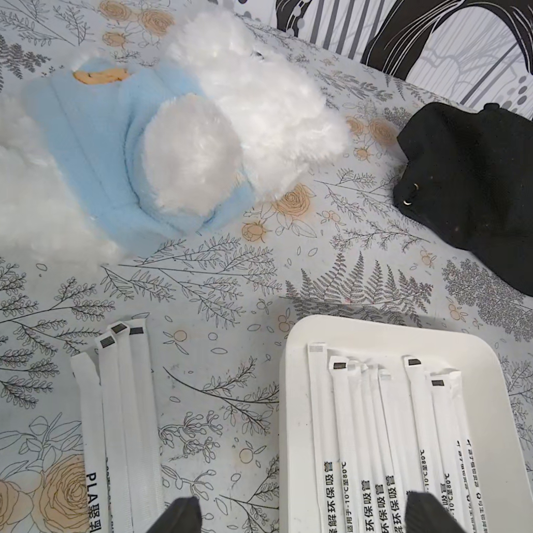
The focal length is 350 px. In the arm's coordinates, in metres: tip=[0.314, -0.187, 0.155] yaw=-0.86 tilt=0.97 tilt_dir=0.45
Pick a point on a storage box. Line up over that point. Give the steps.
Storage box: at (292, 408)
Going straight down, the gripper lands at: (216, 501)
Error right in the image: about 0.048 m
Error up in the image: about 0.055 m
Image right, in the arm's axes = (cos(yaw), sin(yaw)) = (cos(-0.86), sin(-0.86)) = (0.652, -0.758)
Image up, in the arm's axes = (-sin(yaw), cos(yaw)) = (0.758, 0.652)
Move = error right * image right + error up * image up = 0.048 * (0.652, -0.758) + 0.055 * (0.758, 0.652) = (0.073, -0.001) m
Target = tip + move = (0.314, -0.187) + (0.073, -0.001) = (0.387, -0.188) m
Distance to move = sqrt(0.073^2 + (-0.001)^2) = 0.073 m
Lined up to begin with (within 0.02 m)? 0.073 >= 0.02, so no
